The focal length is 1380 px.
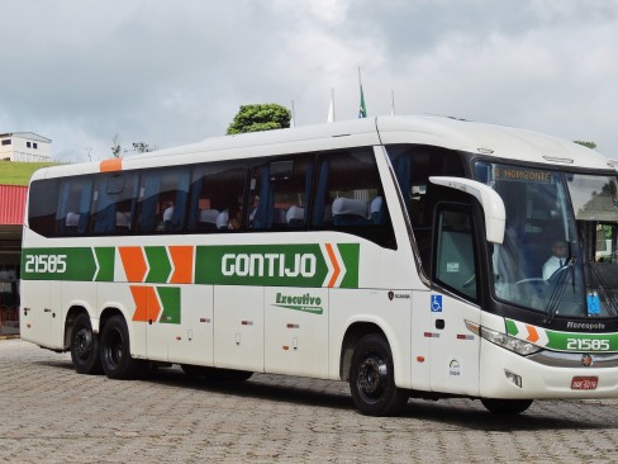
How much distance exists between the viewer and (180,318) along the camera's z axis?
2061 centimetres

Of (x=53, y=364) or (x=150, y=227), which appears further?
(x=53, y=364)

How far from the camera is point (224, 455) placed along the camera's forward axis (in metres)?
12.2

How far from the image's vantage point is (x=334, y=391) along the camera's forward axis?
20729 millimetres

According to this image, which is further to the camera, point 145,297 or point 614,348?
point 145,297

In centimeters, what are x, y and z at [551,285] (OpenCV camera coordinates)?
(266, 59, 1506)

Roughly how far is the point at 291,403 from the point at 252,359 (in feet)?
2.80

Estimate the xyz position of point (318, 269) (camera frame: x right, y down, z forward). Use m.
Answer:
(0.12, 0.47, 17.54)

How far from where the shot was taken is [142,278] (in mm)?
21607

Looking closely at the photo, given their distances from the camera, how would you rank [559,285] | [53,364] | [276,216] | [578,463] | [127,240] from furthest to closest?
[53,364]
[127,240]
[276,216]
[559,285]
[578,463]

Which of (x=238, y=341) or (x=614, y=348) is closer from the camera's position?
(x=614, y=348)

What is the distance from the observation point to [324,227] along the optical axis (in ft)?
57.0

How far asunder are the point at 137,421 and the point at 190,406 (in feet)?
8.16

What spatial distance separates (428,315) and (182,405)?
13.4ft

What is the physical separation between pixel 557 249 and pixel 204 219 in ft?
21.2

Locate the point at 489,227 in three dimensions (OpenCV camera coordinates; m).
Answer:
(1.87, -0.05, 14.29)

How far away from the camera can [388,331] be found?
53.4 ft

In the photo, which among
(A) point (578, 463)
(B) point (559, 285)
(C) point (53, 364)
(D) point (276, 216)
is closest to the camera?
(A) point (578, 463)

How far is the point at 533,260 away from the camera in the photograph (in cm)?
1510

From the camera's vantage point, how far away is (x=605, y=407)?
1836cm

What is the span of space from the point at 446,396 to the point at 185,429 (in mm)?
3217

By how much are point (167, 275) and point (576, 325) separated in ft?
25.5

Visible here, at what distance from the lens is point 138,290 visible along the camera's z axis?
71.3 ft
